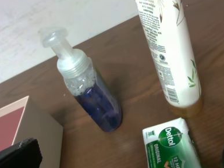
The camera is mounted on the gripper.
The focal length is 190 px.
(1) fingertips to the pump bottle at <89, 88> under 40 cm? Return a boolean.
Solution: true
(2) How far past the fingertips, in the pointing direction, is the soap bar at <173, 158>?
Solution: 0.082 m
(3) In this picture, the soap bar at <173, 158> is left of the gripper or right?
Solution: right
